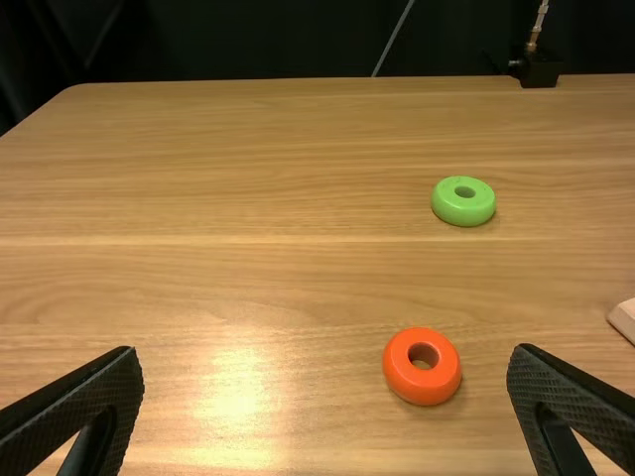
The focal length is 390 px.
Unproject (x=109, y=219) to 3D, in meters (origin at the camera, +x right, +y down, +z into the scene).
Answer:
(-0.186, -0.015, 0.341)

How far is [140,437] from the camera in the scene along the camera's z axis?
7.96 inches

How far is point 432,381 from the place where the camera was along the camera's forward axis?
0.201 metres

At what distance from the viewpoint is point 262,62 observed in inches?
24.33

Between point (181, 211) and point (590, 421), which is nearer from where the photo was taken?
point (590, 421)

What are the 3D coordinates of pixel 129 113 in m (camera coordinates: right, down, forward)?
(-0.249, -0.160, 0.501)

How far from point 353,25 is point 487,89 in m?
0.222

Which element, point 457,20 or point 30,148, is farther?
point 457,20

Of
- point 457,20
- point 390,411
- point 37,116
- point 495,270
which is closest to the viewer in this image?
point 390,411

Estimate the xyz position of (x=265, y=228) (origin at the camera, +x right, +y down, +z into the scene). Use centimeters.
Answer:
(-4.6, -0.6, 32.6)

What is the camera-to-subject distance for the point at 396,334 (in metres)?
0.224

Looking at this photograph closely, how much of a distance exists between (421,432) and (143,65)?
0.662 m

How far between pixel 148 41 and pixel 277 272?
1.685ft

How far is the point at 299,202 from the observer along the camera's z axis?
0.350 metres

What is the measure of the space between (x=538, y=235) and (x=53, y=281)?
0.378 m

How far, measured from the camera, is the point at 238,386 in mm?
222

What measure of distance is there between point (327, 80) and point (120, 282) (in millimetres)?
414

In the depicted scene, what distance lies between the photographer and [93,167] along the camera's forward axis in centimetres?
40.7

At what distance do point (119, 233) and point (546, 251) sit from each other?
0.345 metres

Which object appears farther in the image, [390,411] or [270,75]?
[270,75]

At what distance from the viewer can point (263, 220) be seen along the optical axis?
0.334 metres

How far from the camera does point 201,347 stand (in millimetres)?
242

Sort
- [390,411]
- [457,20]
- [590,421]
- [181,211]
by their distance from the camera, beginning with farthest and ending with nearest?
[457,20] > [181,211] > [390,411] > [590,421]
